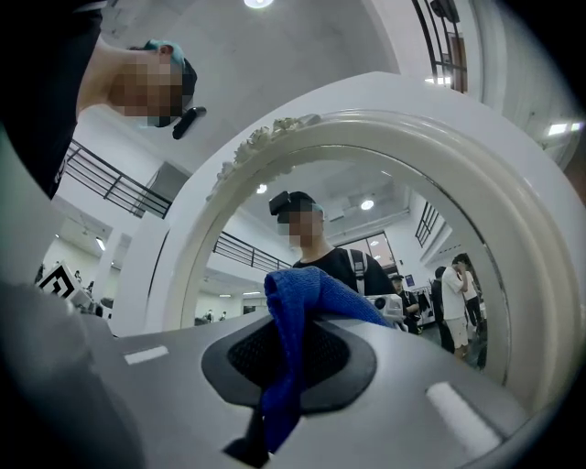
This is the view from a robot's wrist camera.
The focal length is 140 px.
Question: Find the distance between the spot at (320, 332) and the camera. Use centimeters.
Answer: 7.1cm or so.

Question: Find the distance between the spot at (322, 124) and the camera. Use centimeters.
Answer: 16.0cm or so.

Question: Find the distance between the spot at (317, 282) and the camera. Use centimeters.
Answer: 9.0cm or so.

Question: Find the distance between the spot at (222, 201) and the camera. Use centimeters.
Answer: 30.1cm or so.

Question: Find the distance between the spot at (184, 267) and the camera. Use centimeters.
Answer: 27.2cm or so.

Question: Find the distance between the spot at (392, 144) and the camera. Use centimeters.
Answer: 10.6cm or so.

